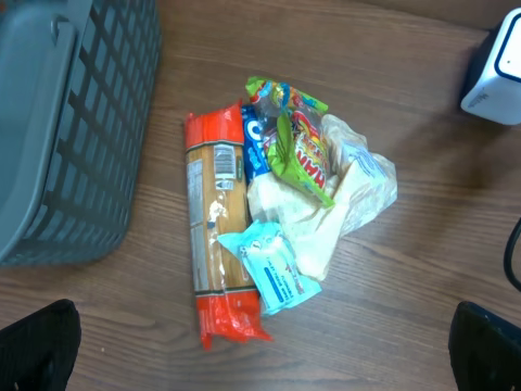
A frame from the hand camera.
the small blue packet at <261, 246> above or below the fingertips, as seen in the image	above
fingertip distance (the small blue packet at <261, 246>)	29.7 cm
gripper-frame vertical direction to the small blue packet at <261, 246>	down
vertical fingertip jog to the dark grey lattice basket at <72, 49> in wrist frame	5.7 cm up
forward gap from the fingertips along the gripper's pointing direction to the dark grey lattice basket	18.3 cm
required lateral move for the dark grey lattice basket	left
